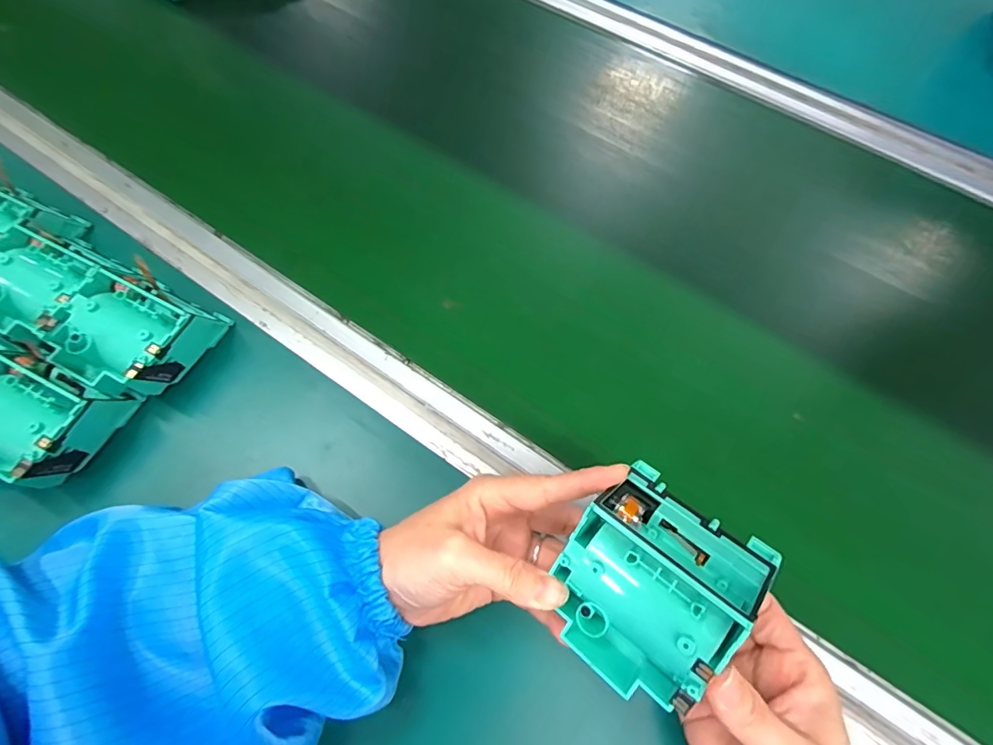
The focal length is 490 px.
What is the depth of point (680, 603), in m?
0.198
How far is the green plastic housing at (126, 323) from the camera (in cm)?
32.6
